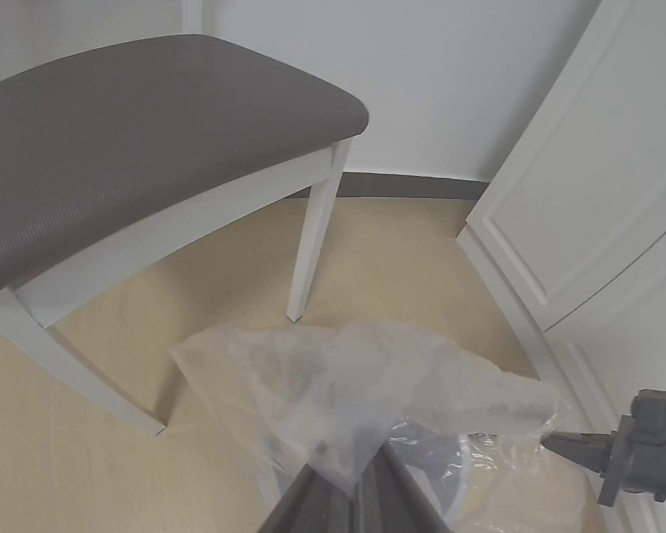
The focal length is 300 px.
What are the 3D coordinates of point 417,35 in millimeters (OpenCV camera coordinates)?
(187, -534, 564)

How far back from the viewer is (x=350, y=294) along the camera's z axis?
0.683 metres

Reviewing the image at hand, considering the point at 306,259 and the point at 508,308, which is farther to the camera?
the point at 508,308

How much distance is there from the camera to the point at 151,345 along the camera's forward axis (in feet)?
1.632

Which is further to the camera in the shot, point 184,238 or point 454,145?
point 454,145

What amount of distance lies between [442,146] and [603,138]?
0.484 meters

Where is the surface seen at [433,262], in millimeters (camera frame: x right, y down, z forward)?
(286, -14, 820)

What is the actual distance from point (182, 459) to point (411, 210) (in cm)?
90.8

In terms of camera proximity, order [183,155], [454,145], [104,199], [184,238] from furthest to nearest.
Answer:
[454,145] → [184,238] → [183,155] → [104,199]

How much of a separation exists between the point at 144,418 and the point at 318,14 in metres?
0.764

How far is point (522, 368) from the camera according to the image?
654mm

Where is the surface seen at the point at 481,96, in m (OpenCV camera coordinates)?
(0.424, -0.501, 0.734)

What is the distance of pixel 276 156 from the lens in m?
0.215

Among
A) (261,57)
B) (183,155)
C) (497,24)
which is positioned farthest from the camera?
(497,24)

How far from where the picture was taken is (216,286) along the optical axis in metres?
0.614

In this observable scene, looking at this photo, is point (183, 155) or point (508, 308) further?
point (508, 308)

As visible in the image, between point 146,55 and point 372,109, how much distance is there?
0.556 metres

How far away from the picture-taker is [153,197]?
0.154m

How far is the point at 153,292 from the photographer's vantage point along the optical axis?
566mm

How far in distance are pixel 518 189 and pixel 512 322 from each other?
1.173 ft

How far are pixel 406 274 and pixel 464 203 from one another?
1.733ft

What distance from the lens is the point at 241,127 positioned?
0.646ft

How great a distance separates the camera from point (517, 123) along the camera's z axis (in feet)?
2.766
